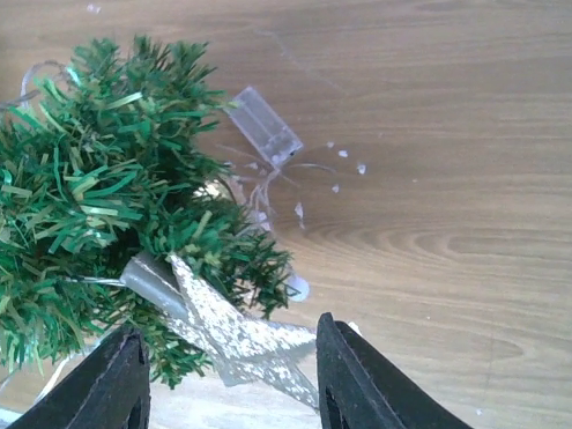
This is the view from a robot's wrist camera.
(1) distance gripper fingertips→the silver glitter star seen at 244,342?
a: 170 mm
b: 95 mm
c: 52 mm
d: 307 mm
Solution: b
